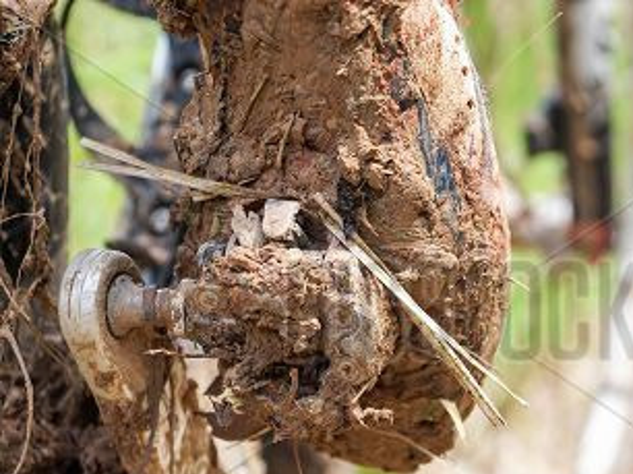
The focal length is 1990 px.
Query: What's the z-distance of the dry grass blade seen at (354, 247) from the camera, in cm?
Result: 63.2
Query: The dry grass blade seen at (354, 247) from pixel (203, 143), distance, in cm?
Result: 6.2
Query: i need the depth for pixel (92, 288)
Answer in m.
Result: 0.640
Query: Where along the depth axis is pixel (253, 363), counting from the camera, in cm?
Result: 62.9
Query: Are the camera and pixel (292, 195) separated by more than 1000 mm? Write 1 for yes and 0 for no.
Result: 0
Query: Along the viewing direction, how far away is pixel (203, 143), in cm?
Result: 64.7
